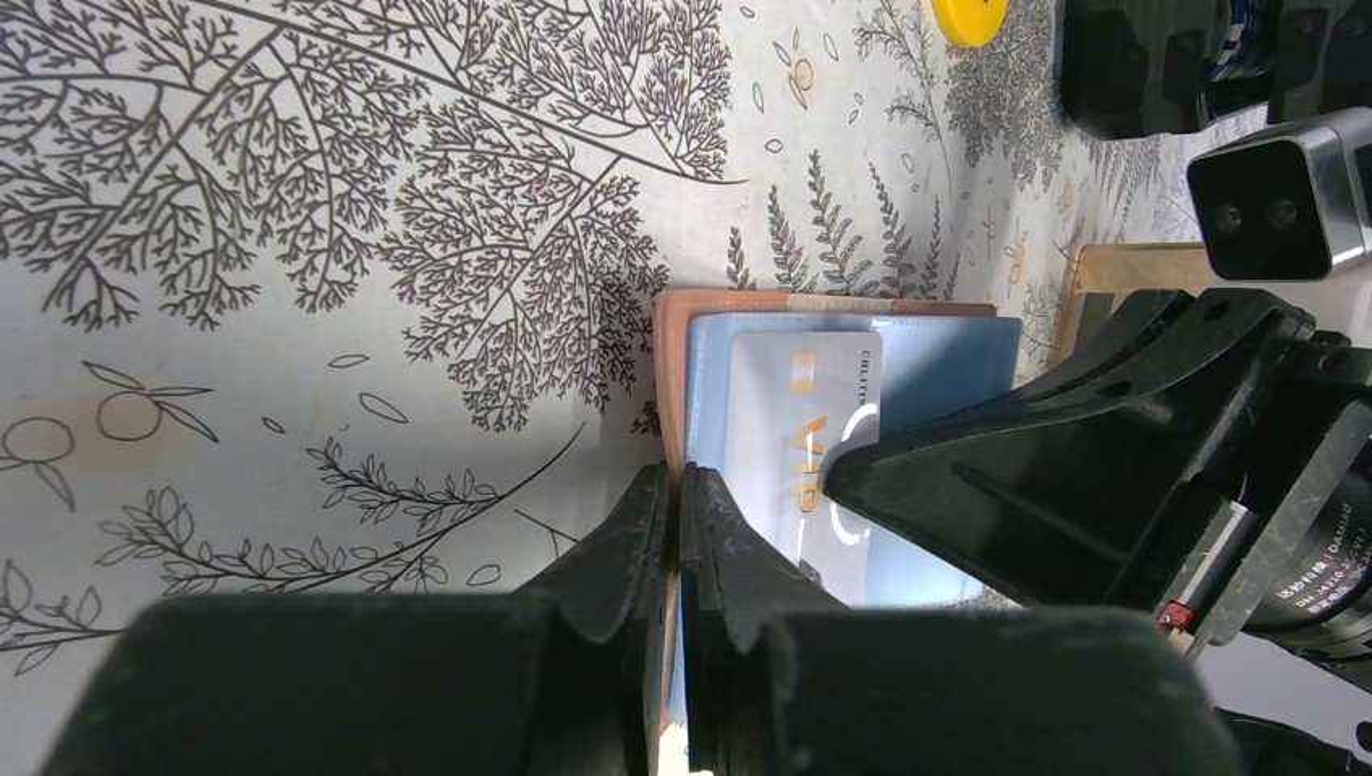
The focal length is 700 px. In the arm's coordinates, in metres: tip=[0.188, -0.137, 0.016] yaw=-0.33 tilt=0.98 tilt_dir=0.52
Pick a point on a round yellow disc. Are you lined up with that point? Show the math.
Round yellow disc: pixel (969, 36)
Going straight down, the gripper lands at: (641, 469)
Gap right in the picture ≈ 0.140 m
Gap up in the picture ≈ 0.120 m
Picture right, in the arm's axes = (cos(yaw), sin(yaw)) = (cos(-0.33), sin(-0.33)) = (0.946, -0.324)
Picture up, in the arm's axes = (-sin(yaw), cos(yaw)) = (0.324, 0.946)
Move = gap right · picture right + gap up · picture up = 0.140 · (0.946, -0.324) + 0.120 · (0.324, 0.946) = (0.171, 0.068) m
New position = tip + move = (0.188, -0.137) + (0.171, 0.068) = (0.359, -0.069) m
Length of the move = √(0.171² + 0.068²) = 0.184 m
Lined up (within 0.02 m)? 0.184 ≥ 0.02, so no
